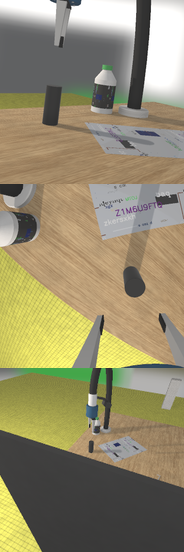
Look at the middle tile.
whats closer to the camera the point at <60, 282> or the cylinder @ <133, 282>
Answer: cylinder @ <133, 282>
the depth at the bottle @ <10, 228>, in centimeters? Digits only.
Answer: 21.8
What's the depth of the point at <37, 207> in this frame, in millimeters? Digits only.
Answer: 299
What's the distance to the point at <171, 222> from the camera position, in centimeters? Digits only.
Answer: 26.1
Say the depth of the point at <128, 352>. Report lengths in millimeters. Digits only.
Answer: 1295
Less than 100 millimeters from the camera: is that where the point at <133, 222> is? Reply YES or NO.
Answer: NO.
